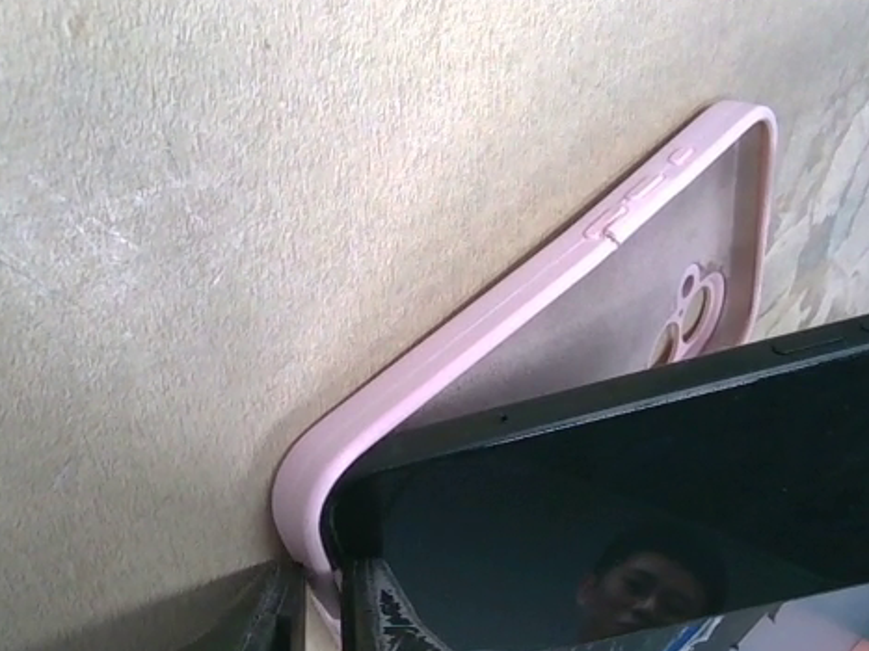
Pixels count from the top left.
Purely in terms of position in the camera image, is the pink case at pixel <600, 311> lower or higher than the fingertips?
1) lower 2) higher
2
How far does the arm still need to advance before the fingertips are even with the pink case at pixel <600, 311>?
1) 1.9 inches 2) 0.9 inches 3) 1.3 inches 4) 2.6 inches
4
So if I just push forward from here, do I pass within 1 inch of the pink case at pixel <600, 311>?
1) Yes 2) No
2
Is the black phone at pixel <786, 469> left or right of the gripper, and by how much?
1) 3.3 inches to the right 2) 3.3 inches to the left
1
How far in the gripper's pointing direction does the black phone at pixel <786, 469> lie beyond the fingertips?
0.5 inches
